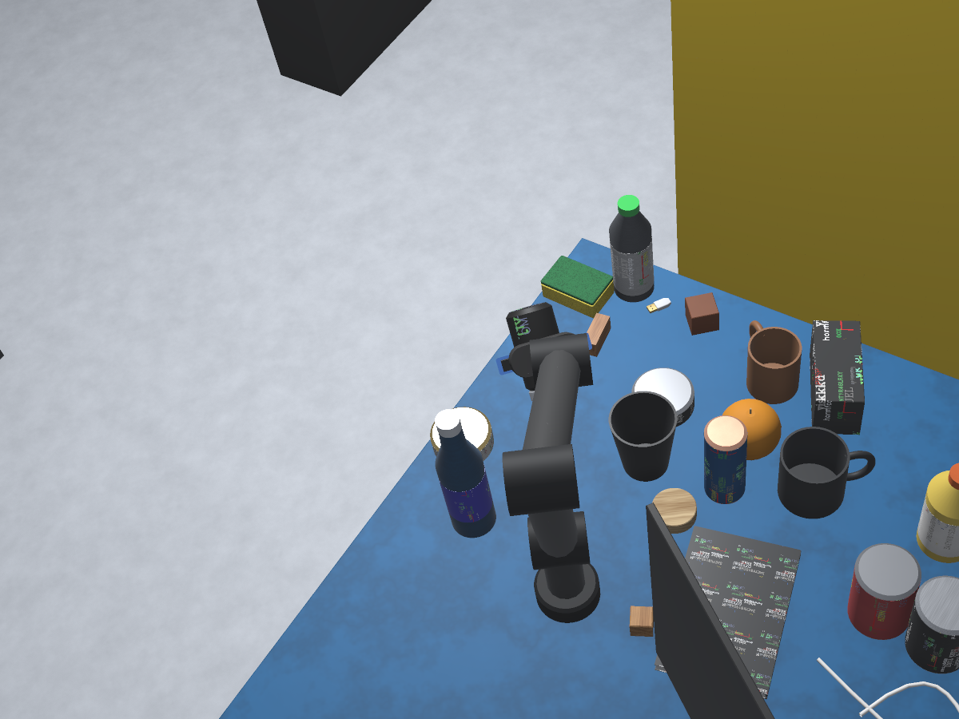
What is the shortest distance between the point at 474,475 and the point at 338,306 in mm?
1336

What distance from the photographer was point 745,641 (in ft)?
5.269

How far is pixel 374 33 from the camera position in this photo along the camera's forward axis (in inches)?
132.58

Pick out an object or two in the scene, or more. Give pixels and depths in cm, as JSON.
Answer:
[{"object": "block", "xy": [702, 313], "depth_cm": 188.5}]

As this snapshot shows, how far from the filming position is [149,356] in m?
2.915

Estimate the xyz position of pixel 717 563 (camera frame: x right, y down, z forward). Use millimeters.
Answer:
(297, 255, 1674)

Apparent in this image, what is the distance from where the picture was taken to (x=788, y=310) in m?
2.429

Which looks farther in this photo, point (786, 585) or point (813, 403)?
point (813, 403)

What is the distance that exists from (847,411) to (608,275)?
409 millimetres

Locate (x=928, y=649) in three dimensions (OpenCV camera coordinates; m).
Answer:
(0.512, 0.332, 1.527)

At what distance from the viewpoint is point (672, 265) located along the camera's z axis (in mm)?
2872

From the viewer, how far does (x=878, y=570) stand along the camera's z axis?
153.5 centimetres

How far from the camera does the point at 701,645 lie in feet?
4.070

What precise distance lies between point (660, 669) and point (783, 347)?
1.595 ft

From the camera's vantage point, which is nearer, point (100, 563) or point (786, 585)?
point (786, 585)

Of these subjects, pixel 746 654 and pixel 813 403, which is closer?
pixel 746 654

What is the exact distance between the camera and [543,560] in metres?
1.559

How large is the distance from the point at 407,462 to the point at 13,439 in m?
0.859
